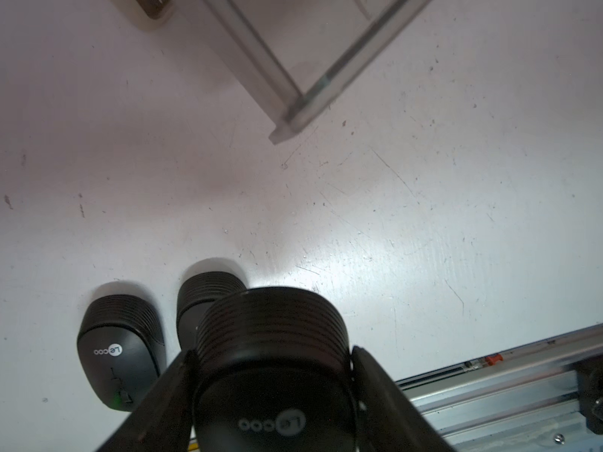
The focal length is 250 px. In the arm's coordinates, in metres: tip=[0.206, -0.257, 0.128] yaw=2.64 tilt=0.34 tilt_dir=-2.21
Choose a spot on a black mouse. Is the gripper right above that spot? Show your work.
Black mouse: pixel (273, 391)
Spot straight below the gripper: (271, 365)
Gap right in the picture ≈ 0.000 m
Gap up in the picture ≈ 0.004 m
Picture right, in the arm's axes = (cos(yaw), sin(yaw)) = (cos(2.64), sin(2.64)) = (-0.877, 0.481)
Picture up, in the arm's axes = (-sin(yaw), cos(yaw)) = (-0.481, -0.877)
Move = gap right * picture right + gap up * picture up = 0.000 * (-0.877, 0.481) + 0.004 * (-0.481, -0.877) = (-0.002, -0.004) m
Target = tip + move = (0.206, -0.257) + (-0.002, -0.004) = (0.204, -0.261) m
Length of the move = sqrt((-0.002)^2 + (-0.004)^2) = 0.004 m
Lined up (within 0.02 m)? 0.004 < 0.02, so yes
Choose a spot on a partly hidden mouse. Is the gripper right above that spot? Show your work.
Partly hidden mouse: pixel (207, 293)
Spot straight below the gripper: (271, 365)
Gap right in the picture ≈ -0.044 m
Gap up in the picture ≈ -0.012 m (measured in the arm's xy plane; from this camera angle, the point appears above the landing spot)
Picture right, in the arm's axes = (cos(yaw), sin(yaw)) = (cos(2.64), sin(2.64)) = (-0.877, 0.481)
Picture up, in the arm's axes = (-sin(yaw), cos(yaw)) = (-0.481, -0.877)
Move = gap right * picture right + gap up * picture up = -0.044 * (-0.877, 0.481) + (-0.012) * (-0.481, -0.877) = (0.044, -0.011) m
Target = tip + move = (0.206, -0.257) + (0.044, -0.011) = (0.250, -0.268) m
Length of the move = sqrt(0.044^2 + (-0.011)^2) = 0.045 m
Lined up (within 0.02 m)? 0.045 >= 0.02, so no
